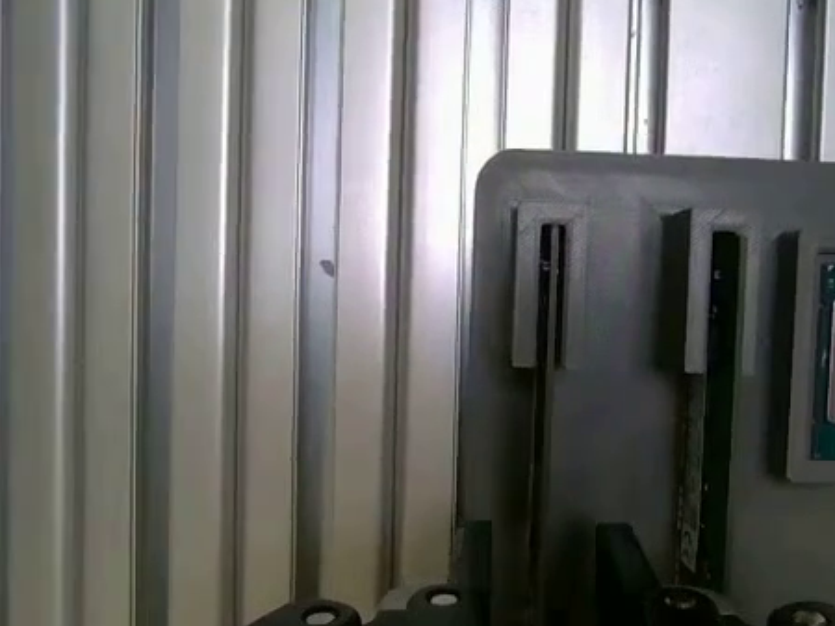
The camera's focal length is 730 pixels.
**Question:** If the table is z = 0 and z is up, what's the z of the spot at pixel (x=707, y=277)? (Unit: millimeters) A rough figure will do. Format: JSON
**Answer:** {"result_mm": 30}

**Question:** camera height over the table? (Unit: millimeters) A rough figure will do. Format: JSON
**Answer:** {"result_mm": 183}

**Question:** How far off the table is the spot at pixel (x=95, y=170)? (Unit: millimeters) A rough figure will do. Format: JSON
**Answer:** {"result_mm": 0}

